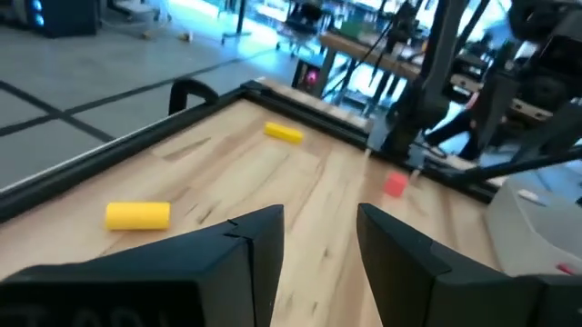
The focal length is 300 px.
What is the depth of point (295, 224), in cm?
40.3
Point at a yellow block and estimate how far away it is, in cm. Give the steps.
Position in the image: (136, 215)
Edges: (137, 202), (137, 230)
Size in pixels = 230 - 202 = 28 px
Physical size ~ 3.0 cm
Distance from the camera = focal length * physical size / size in pixels = 300 * 3.0 / 28 = 32.1 cm
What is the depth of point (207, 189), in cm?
41.0
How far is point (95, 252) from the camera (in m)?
0.291
